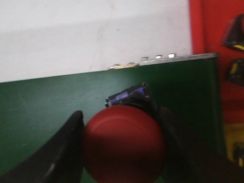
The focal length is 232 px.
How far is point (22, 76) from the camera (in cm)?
32.8
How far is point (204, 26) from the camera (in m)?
0.30
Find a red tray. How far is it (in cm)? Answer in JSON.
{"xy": [223, 3], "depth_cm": 30.1}
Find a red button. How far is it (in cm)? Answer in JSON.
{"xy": [123, 147], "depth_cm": 8.8}
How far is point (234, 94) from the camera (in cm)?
28.7
